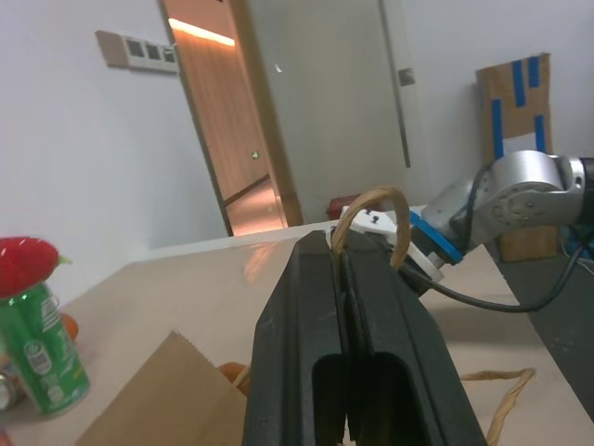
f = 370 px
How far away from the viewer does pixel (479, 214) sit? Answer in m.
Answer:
Looks like 0.311 m.
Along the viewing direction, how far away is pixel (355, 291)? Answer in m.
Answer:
The depth is 0.067 m.
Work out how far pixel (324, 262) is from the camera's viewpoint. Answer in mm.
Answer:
It's 75 mm away.
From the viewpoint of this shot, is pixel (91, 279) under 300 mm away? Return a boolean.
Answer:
false
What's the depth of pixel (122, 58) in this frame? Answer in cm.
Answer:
Estimated at 97.1 cm.
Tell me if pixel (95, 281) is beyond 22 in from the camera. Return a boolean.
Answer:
true
